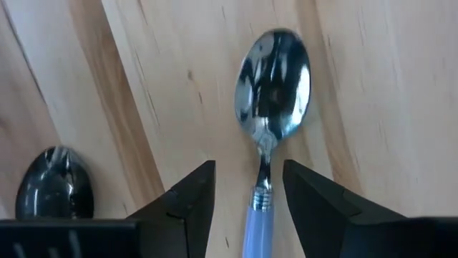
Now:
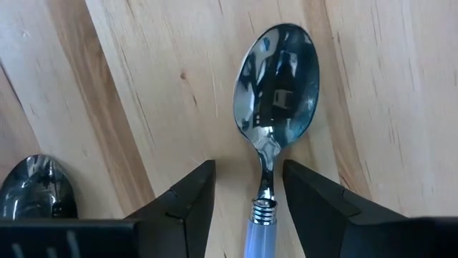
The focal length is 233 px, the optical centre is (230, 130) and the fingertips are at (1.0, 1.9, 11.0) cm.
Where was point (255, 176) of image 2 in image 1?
[254, 166]
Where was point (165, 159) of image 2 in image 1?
[173, 153]
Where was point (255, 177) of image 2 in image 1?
[254, 166]
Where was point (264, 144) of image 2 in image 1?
[262, 137]
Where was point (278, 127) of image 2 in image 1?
[274, 122]
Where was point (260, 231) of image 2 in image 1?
[258, 217]
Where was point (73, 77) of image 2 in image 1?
[91, 76]
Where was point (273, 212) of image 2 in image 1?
[270, 197]
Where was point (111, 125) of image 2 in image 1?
[124, 120]
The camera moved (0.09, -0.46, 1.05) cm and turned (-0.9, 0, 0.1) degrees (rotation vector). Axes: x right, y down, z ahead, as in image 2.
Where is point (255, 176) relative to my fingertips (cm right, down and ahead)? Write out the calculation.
Match in image 1: (254, 166)
Lens distortion: small
With the camera's turn undone = (254, 166) rotated by (0.9, 0, -0.1) degrees = (254, 162)
Shift in y = 162 - 176 = -14 px
Pixels from centre = 162 - 130 = 32 px
Depth = (focal length * move down - pixels from centre * move ahead) / shift = (233 * (-0.46) - 32 * 1.05) / (-14) = (-107.18 - 33.6) / (-14) = -140.78 / (-14) = 10.1 cm
Right of the camera = (x - centre x) * depth / focal length = (255 - 230) * 10.1 / 233 = 1.1 cm
Down from the camera = (y - centre y) * depth / focal length = (176 - 130) * 10.1 / 233 = 2.0 cm
From the fingertips = (right, down, depth) - fingertips = (1.1, 2.0, 10.1) - (1.0, 1.9, 11.0) = (0.1, 0.1, -0.9) cm
Between the fingers? yes
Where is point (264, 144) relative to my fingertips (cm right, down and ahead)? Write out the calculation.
Match in image 1: (262, 137)
Lens distortion: small
With the camera's turn undone = (262, 137) rotated by (0.9, 0, -0.1) degrees = (262, 133)
Shift in y = 133 - 144 = -11 px
Pixels from centre = 133 - 130 = 3 px
Depth = (focal length * move down - pixels from centre * move ahead) / shift = (233 * (-0.46) - 3 * 1.05) / (-11) = (-107.18 - 3.15) / (-11) = -110.33 / (-11) = 10.0 cm
Right of the camera = (x - centre x) * depth / focal length = (264 - 230) * 10.0 / 233 = 1.5 cm
Down from the camera = (y - centre y) * depth / focal length = (144 - 130) * 10.0 / 233 = 0.6 cm
From the fingertips = (right, down, depth) - fingertips = (1.5, 0.6, 10.0) - (1.0, 1.9, 11.0) = (0.5, -1.3, -1.0) cm
Between the fingers? maybe
